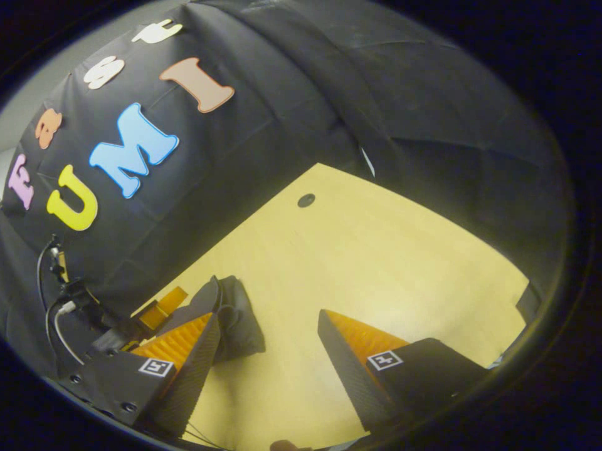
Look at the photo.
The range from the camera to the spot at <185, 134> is 598 mm.
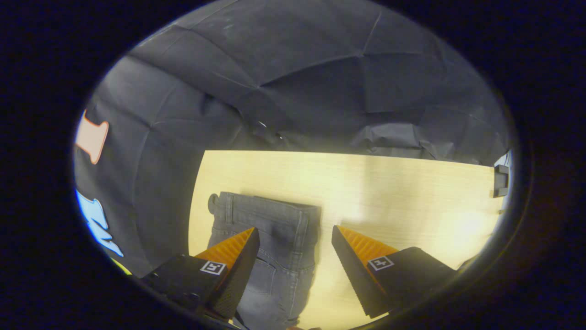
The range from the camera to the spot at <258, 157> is 247 mm.
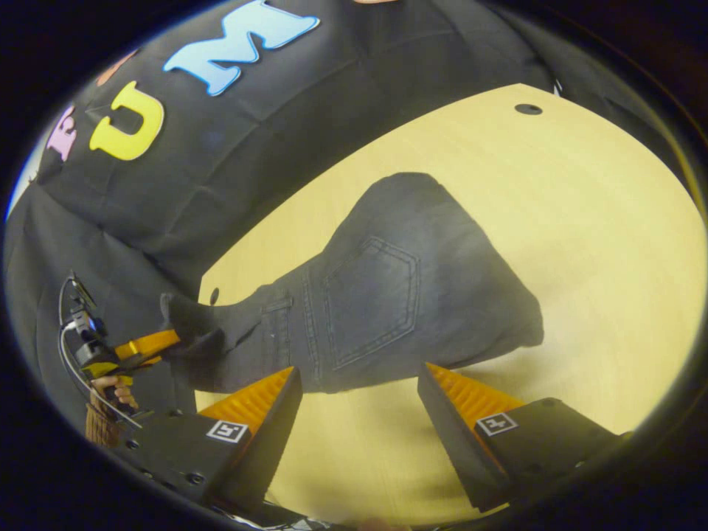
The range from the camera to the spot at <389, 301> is 194 mm.
